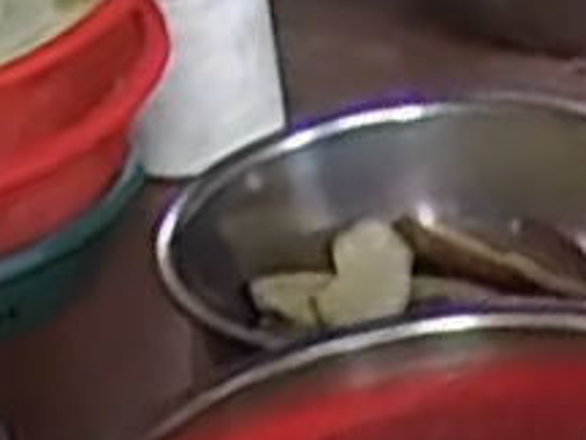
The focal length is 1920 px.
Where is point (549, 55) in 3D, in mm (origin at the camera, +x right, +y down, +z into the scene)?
(148, -95, 1117)

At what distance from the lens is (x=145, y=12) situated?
92.8 cm

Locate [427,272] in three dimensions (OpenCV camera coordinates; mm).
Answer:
(64, 25, 928)

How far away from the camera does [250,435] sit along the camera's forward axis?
72.8cm

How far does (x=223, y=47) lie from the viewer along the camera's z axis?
1083mm

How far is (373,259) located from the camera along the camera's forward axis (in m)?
0.93

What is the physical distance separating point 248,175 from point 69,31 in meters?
0.13

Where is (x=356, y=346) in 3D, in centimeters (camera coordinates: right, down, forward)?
(2.4, 4.9, 74.7)

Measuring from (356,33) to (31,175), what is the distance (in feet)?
1.46

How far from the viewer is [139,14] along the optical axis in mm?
915

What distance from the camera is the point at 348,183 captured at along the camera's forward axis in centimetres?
95.7

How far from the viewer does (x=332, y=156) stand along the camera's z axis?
3.156ft

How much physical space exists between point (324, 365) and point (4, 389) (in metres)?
0.28

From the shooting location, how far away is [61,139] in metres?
0.89

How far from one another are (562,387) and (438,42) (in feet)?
1.92

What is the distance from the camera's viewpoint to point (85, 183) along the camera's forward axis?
3.030ft
